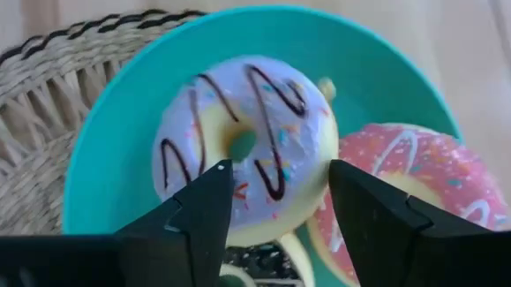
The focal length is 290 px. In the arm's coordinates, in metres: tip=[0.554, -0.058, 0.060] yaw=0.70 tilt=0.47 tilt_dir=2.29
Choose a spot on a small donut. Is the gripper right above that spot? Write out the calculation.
Small donut: at (252, 95)
Where the gripper would land: (287, 174)
Gap right in the image: about -0.013 m
Gap up in the image: about 0.032 m
Image right, in the arm's axes = (cos(yaw), sin(yaw)) = (cos(0.70), sin(0.70)) = (0.765, 0.644)
Image up, in the arm's axes = (-sin(yaw), cos(yaw)) = (-0.644, 0.765)
Move = gap right * image right + gap up * image up = -0.013 * (0.765, 0.644) + 0.032 * (-0.644, 0.765) = (-0.031, 0.016) m
Target = tip + move = (0.554, -0.058) + (-0.031, 0.016) = (0.523, -0.042) m
Length of the move = sqrt((-0.031)^2 + 0.016^2) = 0.035 m
Lined up (within 0.02 m)? 0.035 >= 0.02, so no
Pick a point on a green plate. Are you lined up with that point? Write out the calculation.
Green plate: at (299, 35)
Where the gripper would land: (287, 174)
Gap right in the image: about 0.010 m
Gap up in the image: about 0.070 m
Image right, in the arm's axes = (cos(yaw), sin(yaw)) = (cos(0.70), sin(0.70)) = (0.765, 0.644)
Image up, in the arm's axes = (-sin(yaw), cos(yaw)) = (-0.644, 0.765)
Move = gap right * image right + gap up * image up = 0.010 * (0.765, 0.644) + 0.070 * (-0.644, 0.765) = (-0.037, 0.060) m
Target = tip + move = (0.554, -0.058) + (-0.037, 0.060) = (0.517, 0.002) m
Length of the move = sqrt((-0.037)^2 + 0.060^2) = 0.070 m
Lined up (within 0.02 m)? 0.070 >= 0.02, so no
